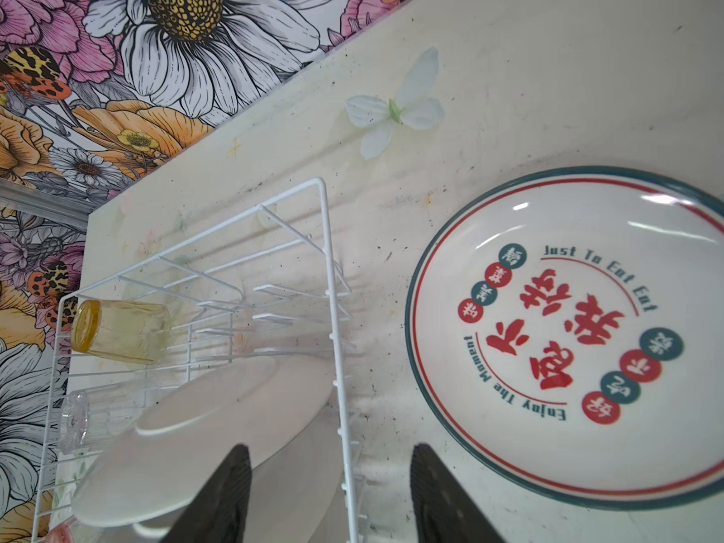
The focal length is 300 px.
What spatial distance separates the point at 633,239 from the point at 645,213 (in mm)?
17

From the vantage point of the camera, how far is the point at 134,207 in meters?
0.566

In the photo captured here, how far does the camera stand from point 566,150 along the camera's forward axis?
0.251m

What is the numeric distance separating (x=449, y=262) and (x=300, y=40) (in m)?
0.342

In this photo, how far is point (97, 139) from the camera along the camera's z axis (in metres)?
0.505

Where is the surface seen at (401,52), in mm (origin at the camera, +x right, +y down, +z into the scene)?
(38, -216, 340)

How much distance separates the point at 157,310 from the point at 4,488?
556 mm

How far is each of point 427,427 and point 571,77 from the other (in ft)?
0.922

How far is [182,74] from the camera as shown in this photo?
41.5 centimetres

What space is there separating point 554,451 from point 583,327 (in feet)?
0.255

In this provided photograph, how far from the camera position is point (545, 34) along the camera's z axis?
0.277 meters

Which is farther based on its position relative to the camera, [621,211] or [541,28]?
[541,28]

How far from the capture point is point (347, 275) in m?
0.315

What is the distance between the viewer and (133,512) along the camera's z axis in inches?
5.65

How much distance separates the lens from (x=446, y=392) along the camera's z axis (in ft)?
0.774

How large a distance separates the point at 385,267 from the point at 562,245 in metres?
0.136

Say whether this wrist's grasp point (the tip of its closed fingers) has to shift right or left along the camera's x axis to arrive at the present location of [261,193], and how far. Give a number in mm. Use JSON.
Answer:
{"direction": "left", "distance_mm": 125}

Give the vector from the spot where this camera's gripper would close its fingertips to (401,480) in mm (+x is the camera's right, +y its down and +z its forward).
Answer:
(43, 109, 162)

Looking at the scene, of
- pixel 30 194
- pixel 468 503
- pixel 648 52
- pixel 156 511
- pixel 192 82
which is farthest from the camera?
pixel 30 194

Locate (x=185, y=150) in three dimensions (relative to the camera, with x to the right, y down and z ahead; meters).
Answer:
(-0.339, -0.215, 0.555)

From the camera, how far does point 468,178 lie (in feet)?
0.917

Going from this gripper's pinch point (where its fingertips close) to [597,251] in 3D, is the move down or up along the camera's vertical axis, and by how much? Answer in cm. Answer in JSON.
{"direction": "up", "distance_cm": 6.7}

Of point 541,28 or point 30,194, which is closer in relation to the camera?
point 541,28

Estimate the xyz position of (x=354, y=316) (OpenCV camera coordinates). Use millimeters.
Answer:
(-9, 43, 302)

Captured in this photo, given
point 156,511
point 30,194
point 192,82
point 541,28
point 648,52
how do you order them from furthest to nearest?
1. point 30,194
2. point 192,82
3. point 541,28
4. point 648,52
5. point 156,511

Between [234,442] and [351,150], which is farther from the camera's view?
[351,150]

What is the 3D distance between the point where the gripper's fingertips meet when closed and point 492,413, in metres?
0.175
